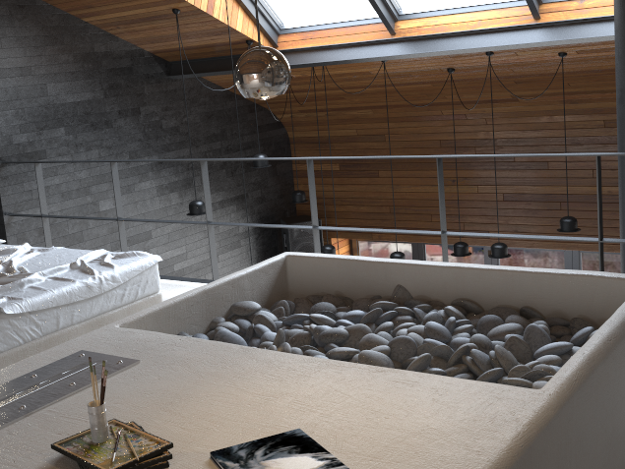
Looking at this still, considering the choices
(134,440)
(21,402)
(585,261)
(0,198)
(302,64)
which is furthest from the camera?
(585,261)

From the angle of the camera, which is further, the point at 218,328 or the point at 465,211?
the point at 465,211

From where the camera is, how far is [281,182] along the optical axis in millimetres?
11285

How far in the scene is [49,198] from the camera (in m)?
8.05

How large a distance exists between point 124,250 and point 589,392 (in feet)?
16.1

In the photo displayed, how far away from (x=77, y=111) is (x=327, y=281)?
4746 millimetres

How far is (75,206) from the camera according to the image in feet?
27.3

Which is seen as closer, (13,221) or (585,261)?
(13,221)

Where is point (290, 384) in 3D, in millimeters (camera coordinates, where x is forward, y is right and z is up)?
(2742, -69, -469)

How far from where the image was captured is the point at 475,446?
2.24 metres

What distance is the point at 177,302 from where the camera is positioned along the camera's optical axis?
3818 millimetres

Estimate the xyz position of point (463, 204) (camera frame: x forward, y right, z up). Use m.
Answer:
(10.31, 1.74, 0.36)

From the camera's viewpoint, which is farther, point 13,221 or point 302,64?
point 302,64

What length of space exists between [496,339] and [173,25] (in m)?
5.56

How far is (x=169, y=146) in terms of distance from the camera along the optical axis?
943 cm

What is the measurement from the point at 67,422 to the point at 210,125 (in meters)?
7.67

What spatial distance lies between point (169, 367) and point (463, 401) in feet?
3.34

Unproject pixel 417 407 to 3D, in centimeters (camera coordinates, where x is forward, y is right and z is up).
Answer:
(250, 29, -49)

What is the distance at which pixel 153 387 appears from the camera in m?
2.80

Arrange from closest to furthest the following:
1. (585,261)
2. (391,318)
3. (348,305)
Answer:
(391,318)
(348,305)
(585,261)

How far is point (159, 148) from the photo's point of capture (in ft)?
30.5

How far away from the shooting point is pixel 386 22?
25.6 ft

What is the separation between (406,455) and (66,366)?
1376 mm
